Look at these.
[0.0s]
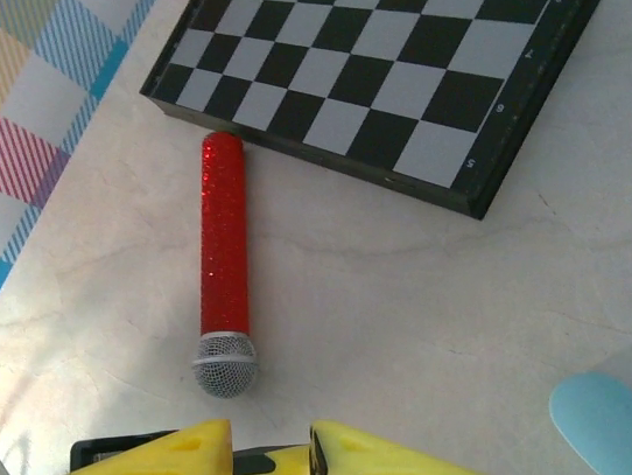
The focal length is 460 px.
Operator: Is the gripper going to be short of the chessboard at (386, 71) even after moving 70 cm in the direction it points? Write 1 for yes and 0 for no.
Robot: 0
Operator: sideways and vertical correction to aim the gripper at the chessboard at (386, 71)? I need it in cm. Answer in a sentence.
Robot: The move is 9 cm to the right and 6 cm up.
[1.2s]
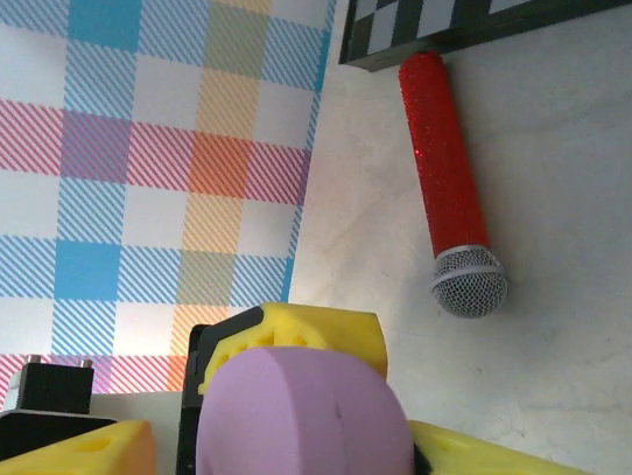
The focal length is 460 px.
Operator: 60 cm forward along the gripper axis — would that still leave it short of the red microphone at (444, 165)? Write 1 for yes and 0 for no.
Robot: 0
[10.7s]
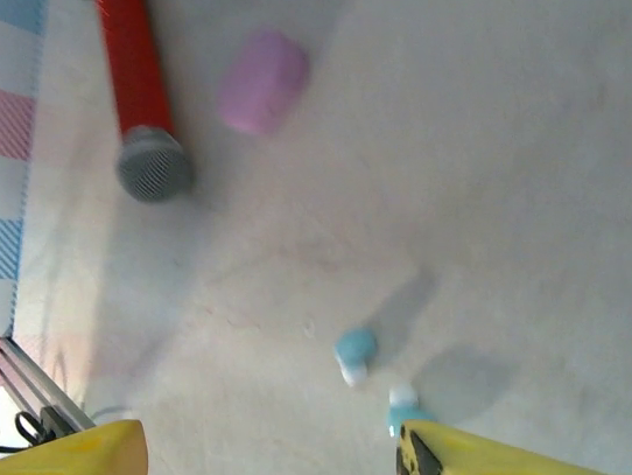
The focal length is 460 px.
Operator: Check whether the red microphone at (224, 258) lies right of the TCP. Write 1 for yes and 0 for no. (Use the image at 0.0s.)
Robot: 0
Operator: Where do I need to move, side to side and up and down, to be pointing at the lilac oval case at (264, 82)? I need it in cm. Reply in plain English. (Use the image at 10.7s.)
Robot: 0 cm to the left and 5 cm up to line up with the lilac oval case at (264, 82).
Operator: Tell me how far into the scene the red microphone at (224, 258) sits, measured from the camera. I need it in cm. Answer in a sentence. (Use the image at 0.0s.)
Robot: I'd say 37 cm.
